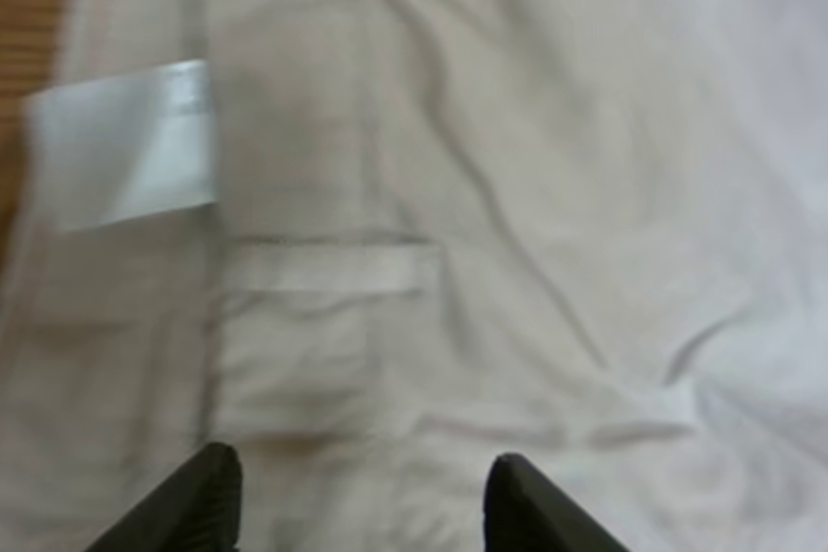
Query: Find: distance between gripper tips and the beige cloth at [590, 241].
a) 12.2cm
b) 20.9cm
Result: a) 12.2cm
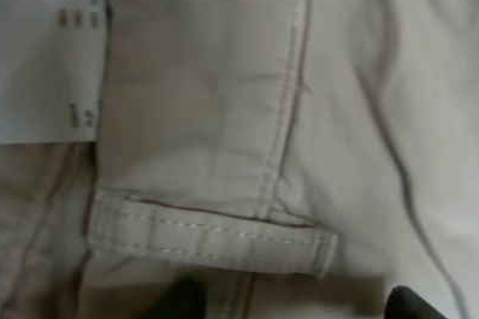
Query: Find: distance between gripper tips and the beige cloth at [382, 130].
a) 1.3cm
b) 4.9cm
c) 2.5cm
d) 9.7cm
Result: b) 4.9cm
